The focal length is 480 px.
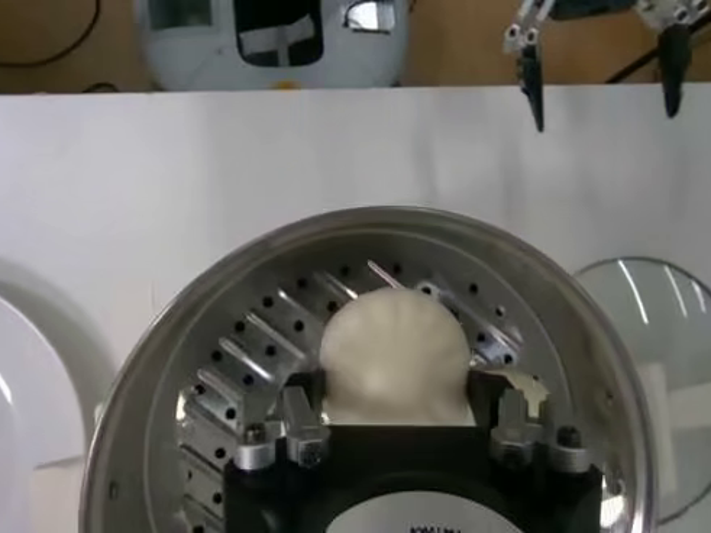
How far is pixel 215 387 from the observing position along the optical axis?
0.297 m

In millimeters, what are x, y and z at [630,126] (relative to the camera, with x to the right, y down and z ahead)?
(305, -155, 511)

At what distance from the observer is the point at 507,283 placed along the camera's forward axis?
1.028 feet

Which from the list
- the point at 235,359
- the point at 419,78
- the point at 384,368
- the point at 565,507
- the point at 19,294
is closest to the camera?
the point at 565,507

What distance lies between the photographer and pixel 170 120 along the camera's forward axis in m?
0.439

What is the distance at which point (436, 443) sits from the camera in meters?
0.150

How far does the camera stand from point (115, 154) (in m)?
0.431

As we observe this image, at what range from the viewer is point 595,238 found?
0.500m

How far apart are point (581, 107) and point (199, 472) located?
499 mm

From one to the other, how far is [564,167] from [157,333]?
0.439 m

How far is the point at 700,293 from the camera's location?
1.694 ft

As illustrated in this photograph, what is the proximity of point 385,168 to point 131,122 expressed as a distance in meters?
0.238

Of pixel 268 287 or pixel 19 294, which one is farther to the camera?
pixel 19 294

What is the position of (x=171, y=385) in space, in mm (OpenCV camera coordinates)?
(-110, 72, 288)

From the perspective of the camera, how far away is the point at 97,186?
0.429m

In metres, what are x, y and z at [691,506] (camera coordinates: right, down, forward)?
(0.375, 0.267, 0.509)

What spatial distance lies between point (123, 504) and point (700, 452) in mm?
577

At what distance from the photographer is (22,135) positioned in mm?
420

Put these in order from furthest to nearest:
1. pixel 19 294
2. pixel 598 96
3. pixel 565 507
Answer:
pixel 598 96, pixel 19 294, pixel 565 507

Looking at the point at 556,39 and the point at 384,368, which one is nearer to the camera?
the point at 384,368

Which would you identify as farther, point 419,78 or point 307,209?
point 419,78

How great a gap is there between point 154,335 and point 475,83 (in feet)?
4.108

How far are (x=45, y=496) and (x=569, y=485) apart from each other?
248mm
